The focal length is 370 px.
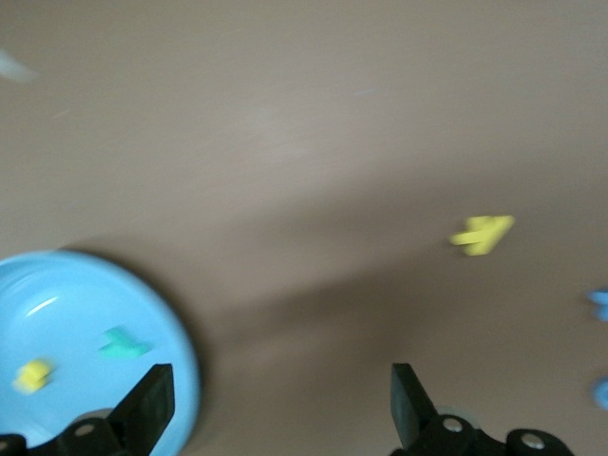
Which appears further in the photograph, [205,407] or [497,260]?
[205,407]

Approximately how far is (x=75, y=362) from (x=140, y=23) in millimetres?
258

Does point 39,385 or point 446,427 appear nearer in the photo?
point 446,427

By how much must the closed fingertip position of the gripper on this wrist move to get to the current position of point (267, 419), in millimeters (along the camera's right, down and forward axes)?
(-22, 89, 132)

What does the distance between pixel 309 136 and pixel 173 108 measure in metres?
0.098

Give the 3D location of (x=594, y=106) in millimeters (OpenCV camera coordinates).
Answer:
(195, -85, 248)

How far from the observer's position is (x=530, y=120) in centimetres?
25.1

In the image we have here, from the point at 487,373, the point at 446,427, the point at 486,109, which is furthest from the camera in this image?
the point at 487,373

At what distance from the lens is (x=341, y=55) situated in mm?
250

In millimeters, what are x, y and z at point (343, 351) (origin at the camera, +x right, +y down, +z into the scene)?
(28, 92, 284)

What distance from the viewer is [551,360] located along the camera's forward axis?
0.915ft

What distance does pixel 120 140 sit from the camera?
0.265 metres

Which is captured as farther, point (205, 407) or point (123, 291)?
point (205, 407)

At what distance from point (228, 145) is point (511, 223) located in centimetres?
21.0

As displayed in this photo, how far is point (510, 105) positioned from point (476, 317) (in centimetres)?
15.4

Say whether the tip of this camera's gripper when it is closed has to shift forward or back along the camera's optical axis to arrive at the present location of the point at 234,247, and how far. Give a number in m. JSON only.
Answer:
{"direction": "forward", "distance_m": 0.110}

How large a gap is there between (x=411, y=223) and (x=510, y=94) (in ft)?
0.360

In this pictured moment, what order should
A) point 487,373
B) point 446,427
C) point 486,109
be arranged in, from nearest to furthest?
point 446,427, point 486,109, point 487,373

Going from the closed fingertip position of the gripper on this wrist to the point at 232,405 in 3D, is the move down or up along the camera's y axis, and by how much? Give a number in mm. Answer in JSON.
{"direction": "down", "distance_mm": 77}

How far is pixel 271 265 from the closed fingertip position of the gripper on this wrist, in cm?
11.8

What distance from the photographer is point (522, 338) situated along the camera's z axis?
27.7 cm

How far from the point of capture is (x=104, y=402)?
29.0cm

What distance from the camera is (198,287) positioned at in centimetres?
28.0

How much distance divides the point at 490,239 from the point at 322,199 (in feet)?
0.402

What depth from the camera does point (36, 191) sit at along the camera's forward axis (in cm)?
27.3

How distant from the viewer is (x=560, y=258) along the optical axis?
0.266 metres

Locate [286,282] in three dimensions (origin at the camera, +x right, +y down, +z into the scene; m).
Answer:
(-0.015, 0.038, 0.277)
